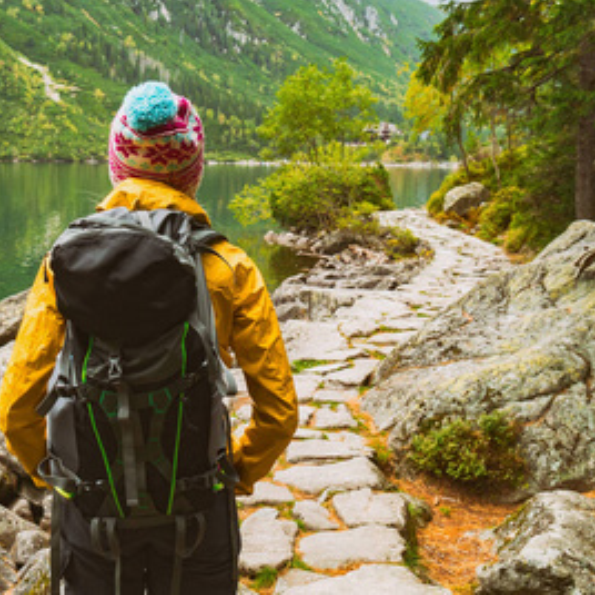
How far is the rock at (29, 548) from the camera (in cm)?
505.1
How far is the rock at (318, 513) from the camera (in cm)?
439.8
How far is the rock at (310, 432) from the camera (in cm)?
598.8
